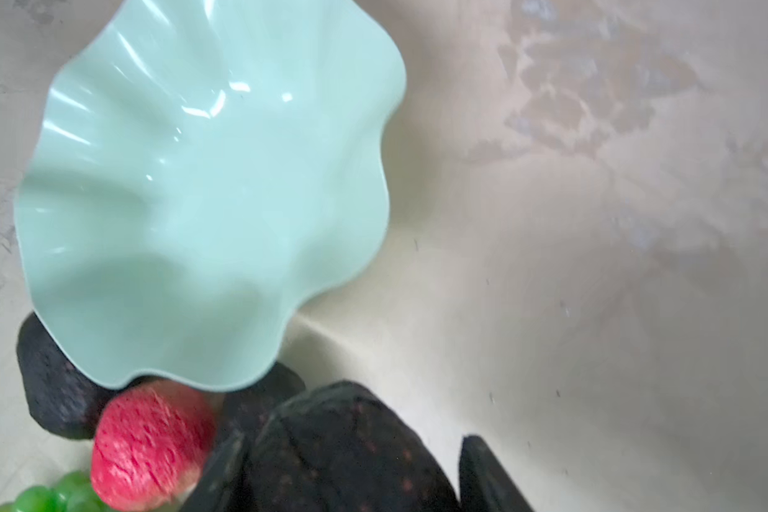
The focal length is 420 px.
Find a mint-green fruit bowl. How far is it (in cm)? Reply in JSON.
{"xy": [202, 203], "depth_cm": 27.8}
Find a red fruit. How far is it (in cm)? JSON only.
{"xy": [157, 427], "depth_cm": 20.0}
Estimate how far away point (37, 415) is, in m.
0.22
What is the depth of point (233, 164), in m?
0.28
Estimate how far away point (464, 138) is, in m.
0.24
